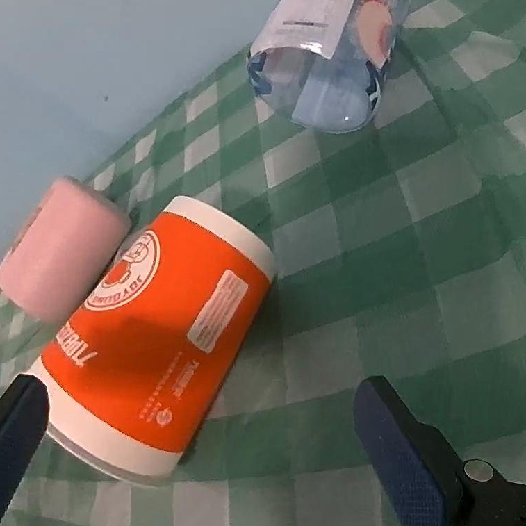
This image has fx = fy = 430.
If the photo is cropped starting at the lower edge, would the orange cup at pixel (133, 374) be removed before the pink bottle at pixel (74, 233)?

yes

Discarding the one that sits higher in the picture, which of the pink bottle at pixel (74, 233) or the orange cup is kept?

the orange cup

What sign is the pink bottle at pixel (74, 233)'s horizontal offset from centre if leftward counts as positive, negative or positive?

positive

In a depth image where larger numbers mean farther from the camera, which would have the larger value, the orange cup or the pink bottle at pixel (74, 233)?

the pink bottle

